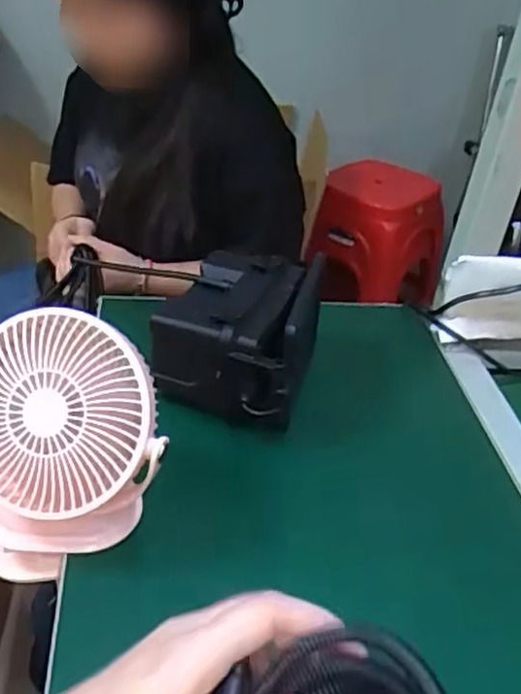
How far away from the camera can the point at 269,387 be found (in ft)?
2.079

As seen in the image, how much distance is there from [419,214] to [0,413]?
4.331ft

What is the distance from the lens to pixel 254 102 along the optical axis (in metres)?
0.916

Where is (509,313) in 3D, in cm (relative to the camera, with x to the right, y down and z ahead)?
(29.5, -3.9, 83.7)

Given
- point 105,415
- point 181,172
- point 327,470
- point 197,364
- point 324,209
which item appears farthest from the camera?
point 324,209

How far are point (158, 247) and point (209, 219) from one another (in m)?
0.087

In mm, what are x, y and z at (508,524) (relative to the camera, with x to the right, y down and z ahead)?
(233, 167, 668)

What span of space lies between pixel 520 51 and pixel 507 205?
0.154 metres

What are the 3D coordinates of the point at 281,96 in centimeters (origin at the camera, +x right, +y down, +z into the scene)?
(5.4, -64.6, 180.1)

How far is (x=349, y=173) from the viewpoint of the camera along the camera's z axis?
1964 millimetres

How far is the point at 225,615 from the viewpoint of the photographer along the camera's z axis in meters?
0.304

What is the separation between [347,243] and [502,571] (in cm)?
120.9

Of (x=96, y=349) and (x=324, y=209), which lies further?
(x=324, y=209)

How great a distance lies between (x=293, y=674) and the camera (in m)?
0.294

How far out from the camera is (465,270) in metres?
0.793

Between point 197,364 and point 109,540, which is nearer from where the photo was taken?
point 109,540

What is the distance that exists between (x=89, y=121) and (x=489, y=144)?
2.240 ft

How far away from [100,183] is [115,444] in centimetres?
65.8

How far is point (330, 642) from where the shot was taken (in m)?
0.289

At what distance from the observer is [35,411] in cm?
50.8

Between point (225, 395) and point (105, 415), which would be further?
point (225, 395)

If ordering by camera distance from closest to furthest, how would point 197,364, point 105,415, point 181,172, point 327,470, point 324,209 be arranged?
point 105,415
point 197,364
point 327,470
point 181,172
point 324,209

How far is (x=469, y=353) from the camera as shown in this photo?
0.830 meters
